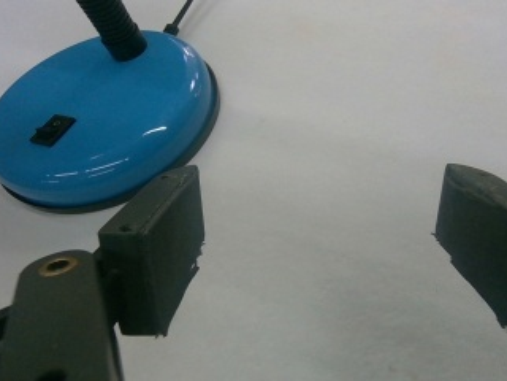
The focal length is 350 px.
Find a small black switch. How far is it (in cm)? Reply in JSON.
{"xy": [53, 129], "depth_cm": 18.6}
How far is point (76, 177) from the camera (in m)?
0.174
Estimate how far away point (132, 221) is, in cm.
7.3
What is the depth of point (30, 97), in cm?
20.9
